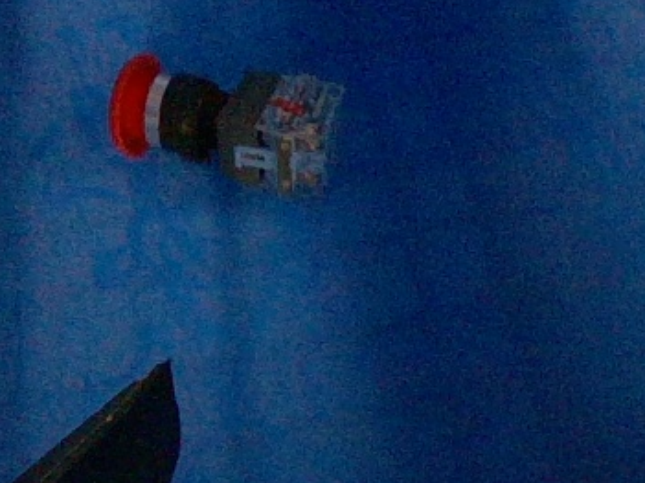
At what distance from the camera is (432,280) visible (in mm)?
276

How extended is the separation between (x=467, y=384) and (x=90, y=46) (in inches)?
8.44

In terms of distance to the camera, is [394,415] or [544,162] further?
[544,162]

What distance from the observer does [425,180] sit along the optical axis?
295 mm

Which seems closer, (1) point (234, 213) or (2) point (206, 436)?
(2) point (206, 436)

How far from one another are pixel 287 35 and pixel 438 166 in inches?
3.61

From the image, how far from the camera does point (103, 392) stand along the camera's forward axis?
265mm

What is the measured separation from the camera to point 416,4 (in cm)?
33.5

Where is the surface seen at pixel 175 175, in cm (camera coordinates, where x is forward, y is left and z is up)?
(30.1, 5.7, 2.6)

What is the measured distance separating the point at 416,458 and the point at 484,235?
8.8 cm

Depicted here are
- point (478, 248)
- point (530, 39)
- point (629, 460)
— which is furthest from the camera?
point (530, 39)

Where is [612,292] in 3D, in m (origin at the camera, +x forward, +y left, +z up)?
(0.270, -0.109, -0.019)

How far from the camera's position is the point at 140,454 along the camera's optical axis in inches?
3.63

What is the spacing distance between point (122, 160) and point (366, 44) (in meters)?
0.114

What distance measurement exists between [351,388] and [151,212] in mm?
103

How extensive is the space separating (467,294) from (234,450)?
0.099m

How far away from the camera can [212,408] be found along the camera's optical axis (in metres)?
0.260

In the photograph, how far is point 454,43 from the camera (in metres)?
0.325

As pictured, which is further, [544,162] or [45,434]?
[544,162]

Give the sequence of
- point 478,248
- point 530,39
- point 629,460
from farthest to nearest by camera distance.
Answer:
1. point 530,39
2. point 478,248
3. point 629,460

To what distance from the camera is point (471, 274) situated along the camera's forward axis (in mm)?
276

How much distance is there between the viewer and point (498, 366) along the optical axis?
261mm

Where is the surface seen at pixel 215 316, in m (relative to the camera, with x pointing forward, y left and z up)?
(0.274, 0.038, -0.027)
